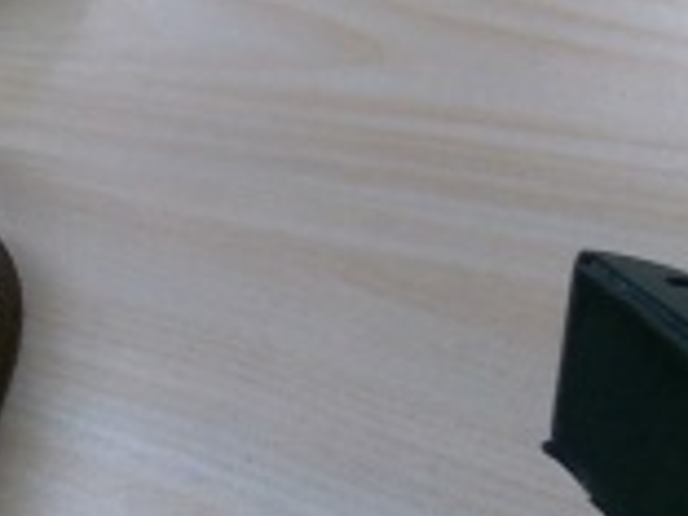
<question>What's the distance from my viewpoint to the surface at (x=549, y=81)?</question>
<answer>0.202 m</answer>
<question>what is distance between the surface at (x=24, y=372) and the surface at (x=452, y=174)</question>
<answer>0.088 m</answer>
<question>what is the distance from camera to the surface at (x=452, y=174) minus the distance to the surface at (x=169, y=500)</question>
<answer>0.037 m</answer>
<question>What's the distance to the surface at (x=275, y=121) from the camera position?</question>
<answer>0.198 m</answer>
<question>Can you tell if the surface at (x=24, y=372) is closer to the camera than the surface at (x=628, y=332)?</question>
<answer>no</answer>
